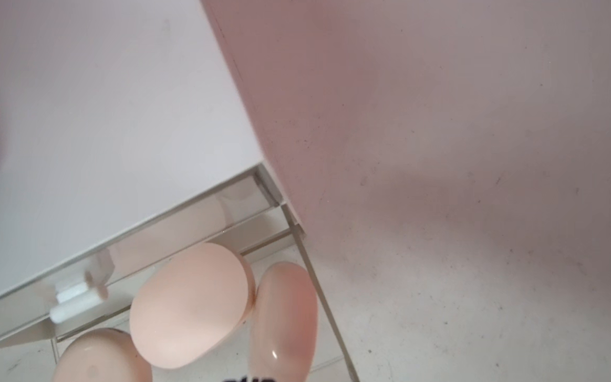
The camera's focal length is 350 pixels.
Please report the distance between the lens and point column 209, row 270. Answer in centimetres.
The depth is 15.3cm.
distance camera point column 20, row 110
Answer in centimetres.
Somewhere near 10.2cm.
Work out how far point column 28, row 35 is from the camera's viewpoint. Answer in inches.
Roughly 4.3in from the viewpoint.
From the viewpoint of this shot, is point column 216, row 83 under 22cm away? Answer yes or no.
yes
